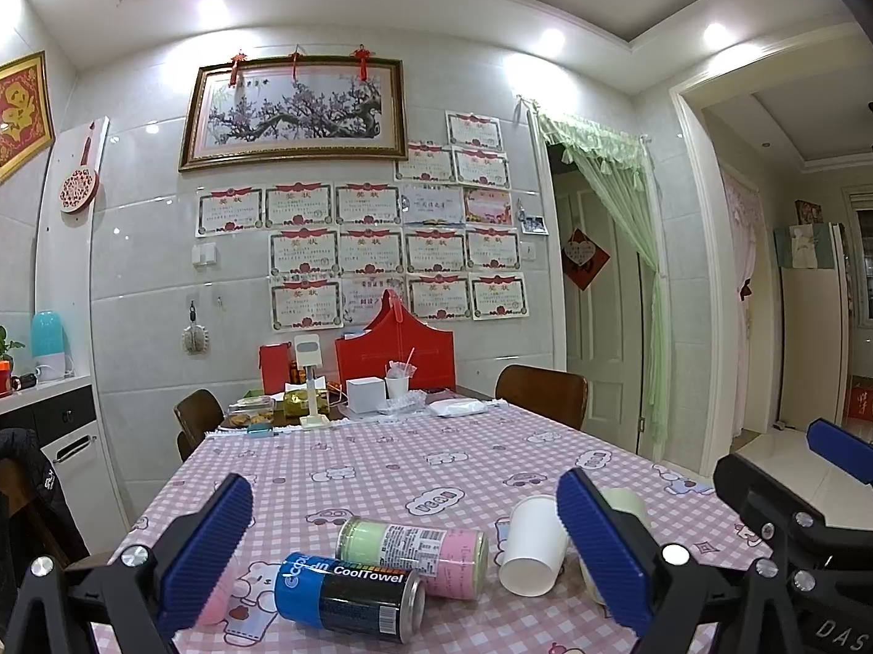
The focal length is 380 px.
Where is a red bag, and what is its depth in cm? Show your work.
Pixel: (397, 350)
Endpoints: (339, 338), (453, 342)
Apparent size = √((453 - 339)² + (342 - 338)²) = 114 px
Actual size ≈ 40.6 cm
Distance from the camera = focal length · actual size / apparent size = 380 · 40.6 / 114 = 135.3 cm
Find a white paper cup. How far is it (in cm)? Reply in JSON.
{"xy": [532, 544], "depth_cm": 30.0}
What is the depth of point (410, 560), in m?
0.300
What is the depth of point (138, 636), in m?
0.041
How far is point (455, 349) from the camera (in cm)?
158.7
